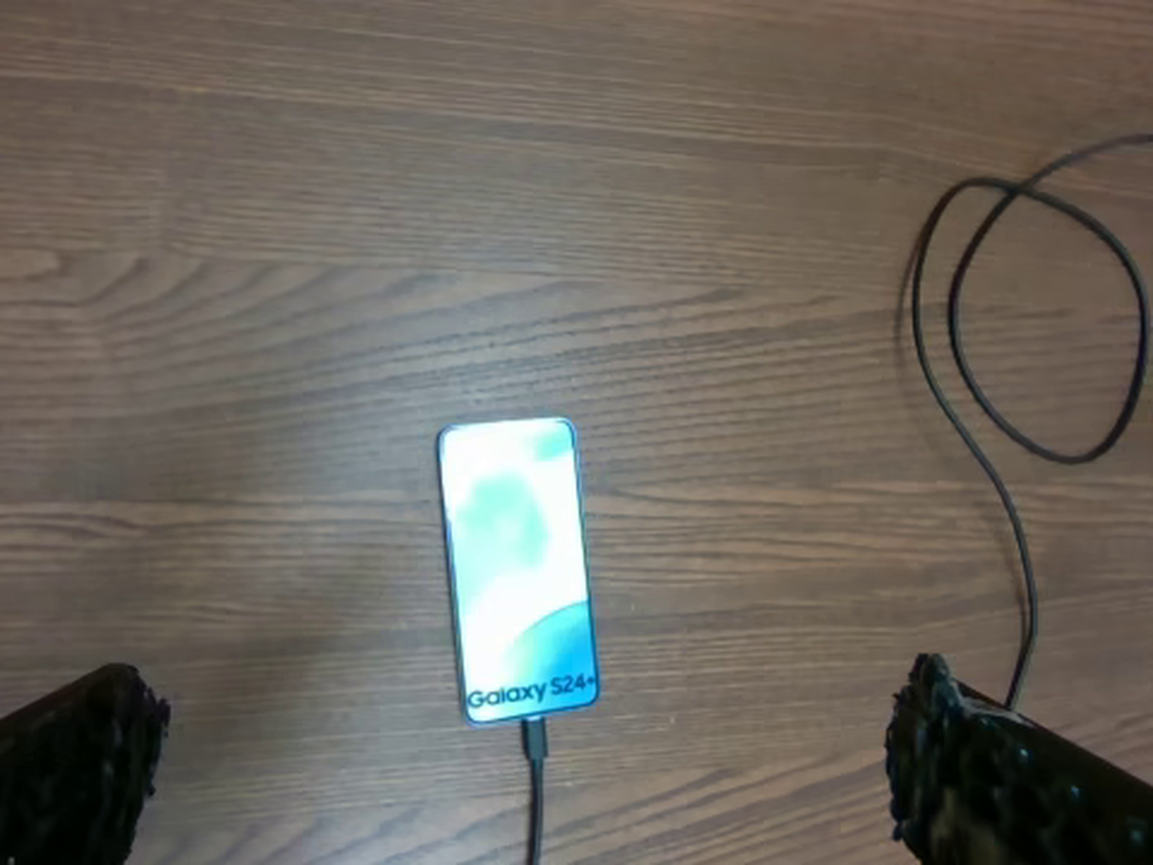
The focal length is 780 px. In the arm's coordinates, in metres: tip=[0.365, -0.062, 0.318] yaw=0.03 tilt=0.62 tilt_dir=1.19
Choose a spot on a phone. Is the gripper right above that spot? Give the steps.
Phone: pixel (510, 464)
Going straight down, the gripper lands at: (357, 561)
Error right in the picture: about 0.079 m
Error up in the picture: about 0.053 m
Picture right, in the arm's axes = (cos(yaw), sin(yaw)) = (cos(0.03), sin(0.03)) = (1.000, 0.030)
Picture up, in the arm's axes = (-sin(yaw), cos(yaw)) = (-0.030, 1.000)
Move = error right * picture right + error up * picture up = 0.079 * (1.000, 0.030) + 0.053 * (-0.030, 1.000) = (0.077, 0.055) m
Goal = tip + move = (0.365, -0.062) + (0.077, 0.055) = (0.442, -0.007) m
Length of the move = sqrt(0.077^2 + 0.055^2) = 0.095 m
Lined up (within 0.02 m)? 0.095 >= 0.02, so no
